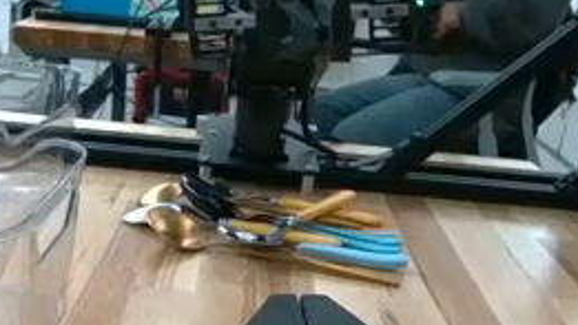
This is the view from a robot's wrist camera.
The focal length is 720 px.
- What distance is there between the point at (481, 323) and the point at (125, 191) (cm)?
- about 35.5 centimeters
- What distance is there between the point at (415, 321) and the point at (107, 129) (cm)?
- about 46.3 centimeters
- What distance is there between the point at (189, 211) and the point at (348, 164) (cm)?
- about 20.3 centimeters
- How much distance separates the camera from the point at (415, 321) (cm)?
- about 51.2 centimeters
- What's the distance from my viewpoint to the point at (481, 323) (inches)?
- about 20.5 inches
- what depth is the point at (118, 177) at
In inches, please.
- about 28.5 inches
